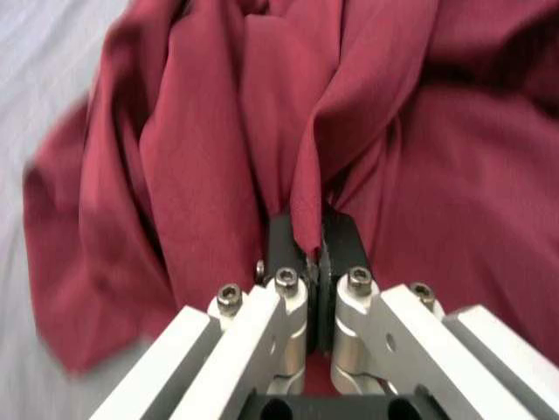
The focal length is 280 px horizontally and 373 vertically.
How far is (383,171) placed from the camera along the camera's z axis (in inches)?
6.06

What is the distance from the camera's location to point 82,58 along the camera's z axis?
301 millimetres

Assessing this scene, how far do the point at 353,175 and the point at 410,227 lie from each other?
3.6cm

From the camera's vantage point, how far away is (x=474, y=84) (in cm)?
15.5

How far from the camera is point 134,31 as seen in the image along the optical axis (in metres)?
0.153

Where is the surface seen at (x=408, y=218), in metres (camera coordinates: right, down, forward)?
(0.071, 0.003, 0.152)

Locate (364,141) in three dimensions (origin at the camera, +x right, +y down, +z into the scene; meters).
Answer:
(0.045, -0.027, 0.146)

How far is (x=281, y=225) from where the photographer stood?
0.120 meters

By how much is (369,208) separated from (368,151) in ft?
0.075

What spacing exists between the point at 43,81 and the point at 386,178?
1.153 feet

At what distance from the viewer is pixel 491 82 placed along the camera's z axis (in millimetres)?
154

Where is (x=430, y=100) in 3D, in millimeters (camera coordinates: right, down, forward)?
(86, -47, 157)

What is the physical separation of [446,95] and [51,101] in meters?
0.346

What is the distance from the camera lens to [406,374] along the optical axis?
7.3 centimetres

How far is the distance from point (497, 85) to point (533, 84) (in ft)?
0.049

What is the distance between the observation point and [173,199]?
0.442ft

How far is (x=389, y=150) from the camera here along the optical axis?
6.18 inches
